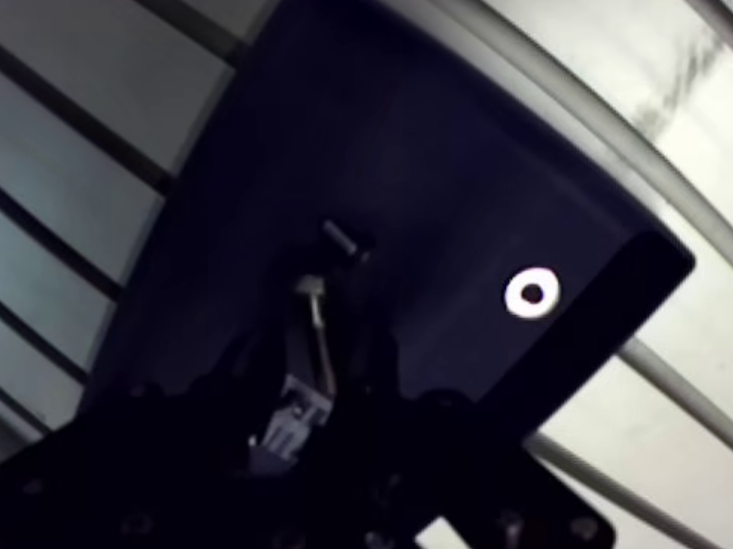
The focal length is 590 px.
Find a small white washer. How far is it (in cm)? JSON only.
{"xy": [539, 277], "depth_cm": 17.7}
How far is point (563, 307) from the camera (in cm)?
18.1
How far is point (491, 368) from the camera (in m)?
0.190
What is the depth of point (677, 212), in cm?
17.2
